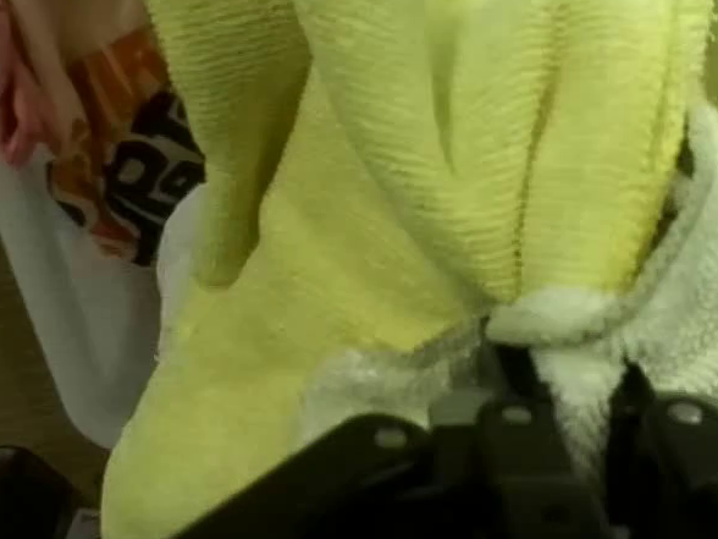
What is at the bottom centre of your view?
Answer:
Those are the black parts of your gripper.
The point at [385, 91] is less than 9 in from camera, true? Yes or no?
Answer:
yes
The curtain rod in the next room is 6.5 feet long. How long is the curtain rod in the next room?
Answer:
6.5 feet
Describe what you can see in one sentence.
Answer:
Bunched yellow, ribbed fabric and some fluffy white cloth fill most of the view above black gripper parts, with a white container holding printed and pink items on the left.
